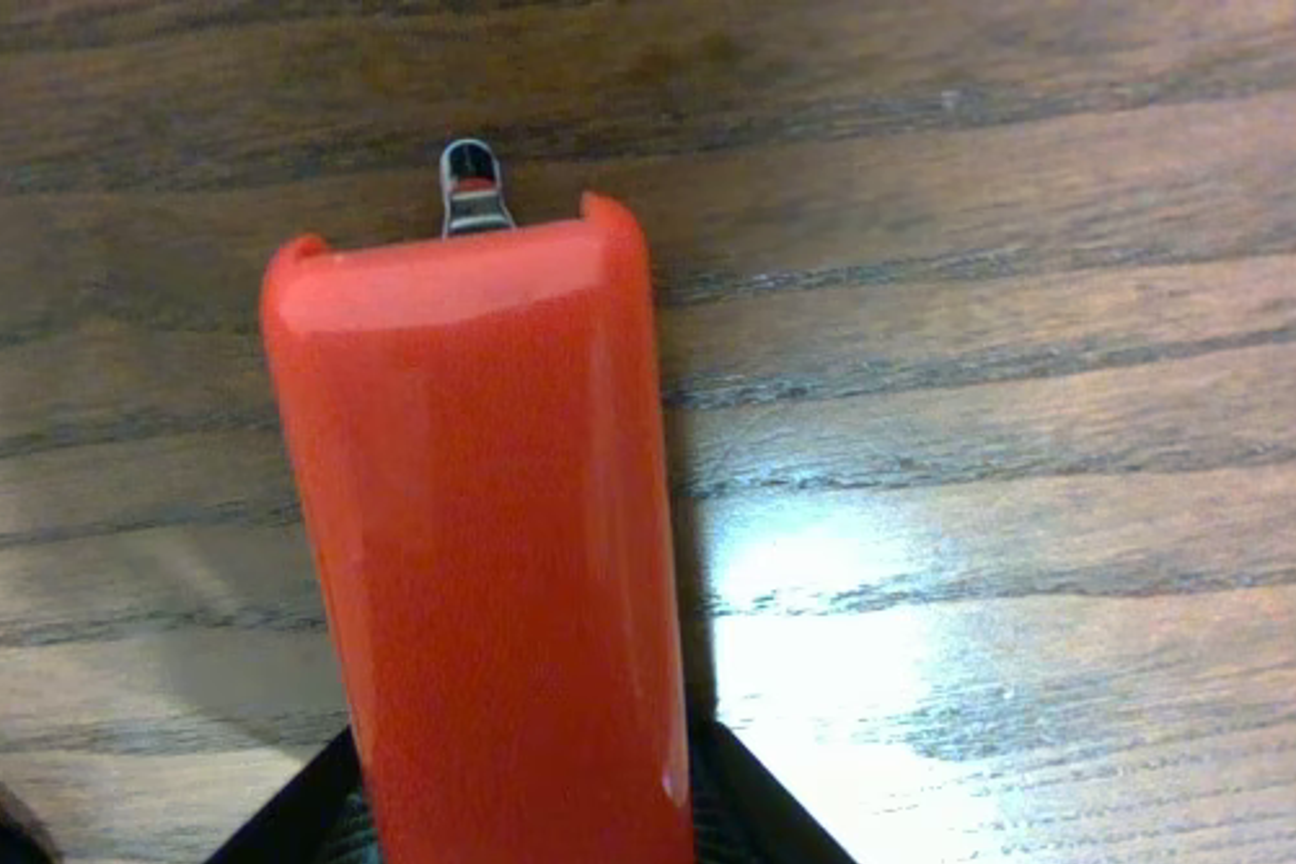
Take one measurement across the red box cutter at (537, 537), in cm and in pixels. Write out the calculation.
True span ~ 2.3 cm
Endpoints: (313, 556), (669, 527)
Span in the image = sqrt((669 - 313)**2 + (556 - 527)**2) = 357 px
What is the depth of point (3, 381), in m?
0.08
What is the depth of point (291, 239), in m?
0.07
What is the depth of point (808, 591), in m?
0.09
